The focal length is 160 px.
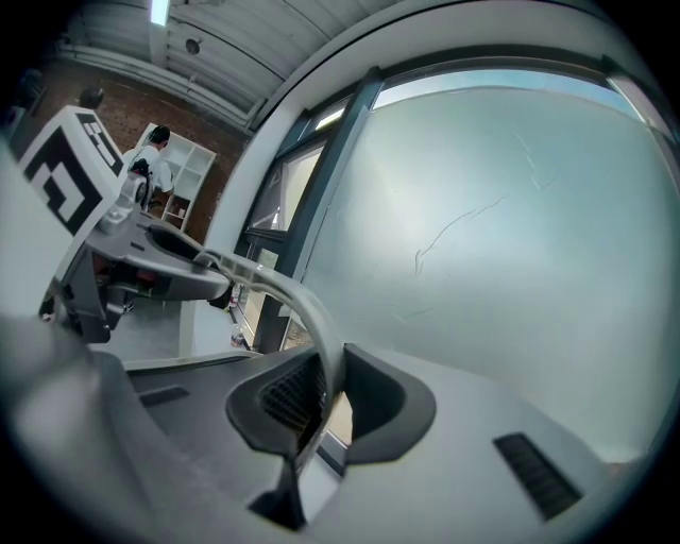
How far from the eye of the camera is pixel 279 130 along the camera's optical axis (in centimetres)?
125.4

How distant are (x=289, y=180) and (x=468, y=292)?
1.414 metres

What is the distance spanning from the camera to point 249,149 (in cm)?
113.4

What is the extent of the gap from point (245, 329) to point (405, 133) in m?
1.388

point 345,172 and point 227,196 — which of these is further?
point 227,196

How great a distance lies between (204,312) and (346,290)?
1.168 metres

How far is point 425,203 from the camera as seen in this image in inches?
17.56

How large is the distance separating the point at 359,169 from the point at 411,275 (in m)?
0.544

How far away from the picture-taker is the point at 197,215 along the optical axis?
1693 mm

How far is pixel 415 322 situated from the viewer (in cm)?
39.7

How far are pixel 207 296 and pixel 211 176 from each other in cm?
259.3

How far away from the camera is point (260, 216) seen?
4.240 feet

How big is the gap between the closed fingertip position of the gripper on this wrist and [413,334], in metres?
0.377

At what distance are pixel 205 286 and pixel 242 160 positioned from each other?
62.05 inches

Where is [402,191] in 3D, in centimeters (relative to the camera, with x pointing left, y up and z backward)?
(-22.2, 26.7, -50.7)

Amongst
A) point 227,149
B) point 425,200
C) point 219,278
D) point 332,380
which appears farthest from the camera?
point 227,149

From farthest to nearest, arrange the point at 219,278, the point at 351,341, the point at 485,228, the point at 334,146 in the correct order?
the point at 334,146 > the point at 351,341 > the point at 485,228 > the point at 219,278

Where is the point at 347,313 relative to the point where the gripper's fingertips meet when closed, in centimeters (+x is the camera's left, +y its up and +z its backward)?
(-4.0, -10.6, -43.7)

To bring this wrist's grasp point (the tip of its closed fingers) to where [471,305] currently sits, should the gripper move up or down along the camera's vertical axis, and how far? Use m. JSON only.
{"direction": "down", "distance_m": 0.037}

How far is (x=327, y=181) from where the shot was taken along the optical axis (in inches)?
27.87

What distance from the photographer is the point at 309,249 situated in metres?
0.738

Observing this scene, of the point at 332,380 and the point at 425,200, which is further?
the point at 425,200

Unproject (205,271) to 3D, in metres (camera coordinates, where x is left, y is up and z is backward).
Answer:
(0.123, -0.003, -0.124)

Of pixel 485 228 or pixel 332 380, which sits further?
pixel 485 228

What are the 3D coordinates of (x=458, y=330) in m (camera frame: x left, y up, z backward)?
(-0.294, -0.154, -0.324)

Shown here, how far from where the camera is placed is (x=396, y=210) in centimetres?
50.7

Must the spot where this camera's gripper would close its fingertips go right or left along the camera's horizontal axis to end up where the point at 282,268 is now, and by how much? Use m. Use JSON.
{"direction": "left", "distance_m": 0.235}
